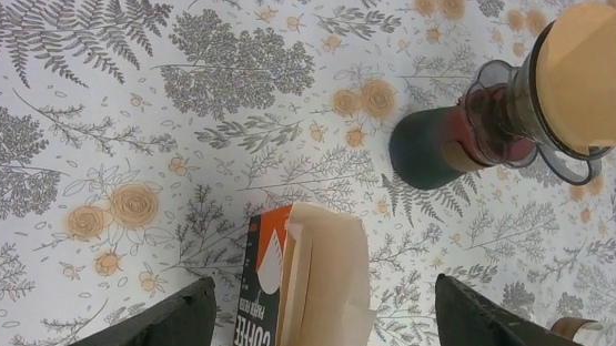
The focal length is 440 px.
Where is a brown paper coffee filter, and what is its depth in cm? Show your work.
Location: (593, 73)
Edges: (577, 4), (605, 146)
Apparent span = √((605 - 577)² + (146 - 4)²) = 145 px
Real span ≈ 9.9 cm
Distance from the camera = focal length · real span / apparent span = 440 · 9.9 / 145 = 30.0 cm
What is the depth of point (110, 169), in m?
0.38
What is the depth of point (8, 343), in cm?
34.2
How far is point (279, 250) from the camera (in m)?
0.32
